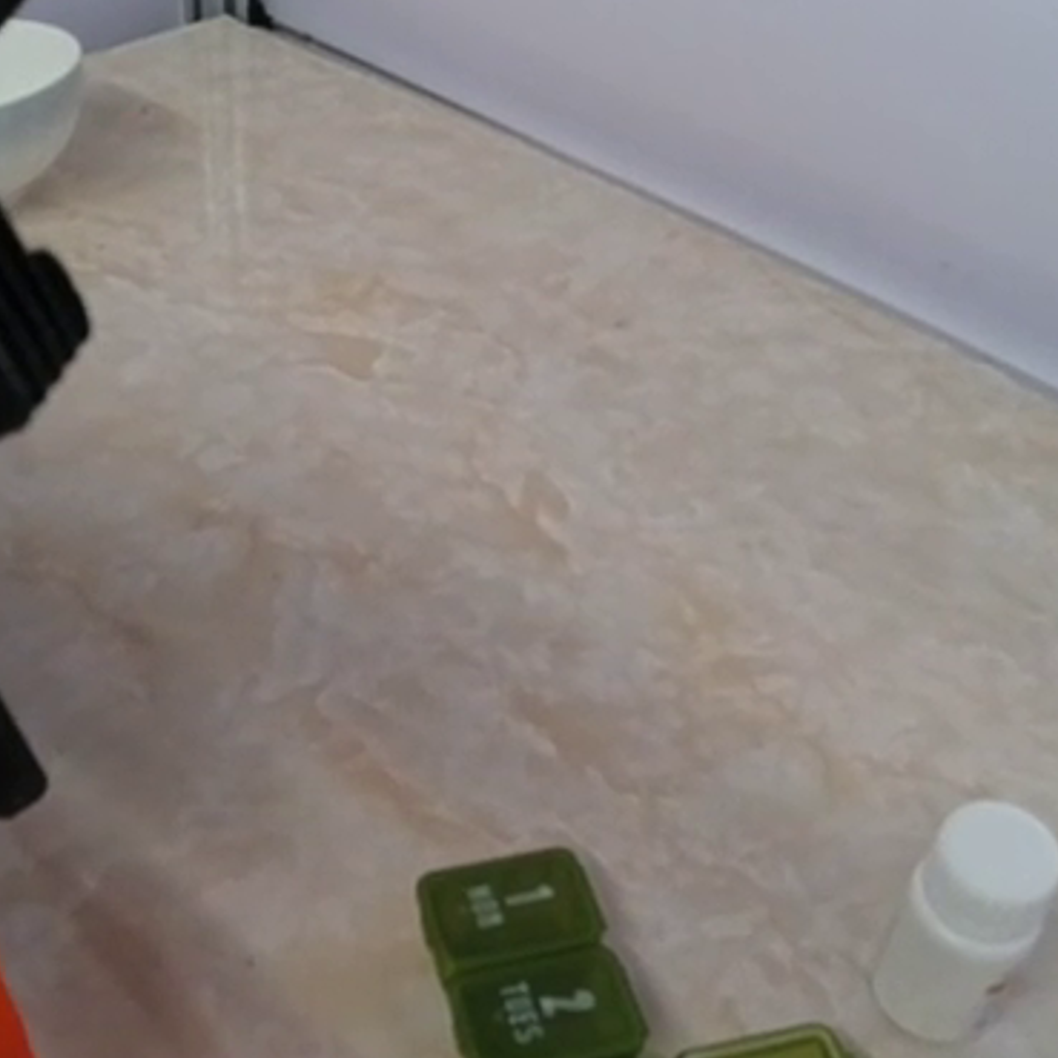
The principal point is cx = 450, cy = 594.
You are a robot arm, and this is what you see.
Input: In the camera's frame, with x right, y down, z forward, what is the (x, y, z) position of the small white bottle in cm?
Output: (11.7, 6.4, 30.5)
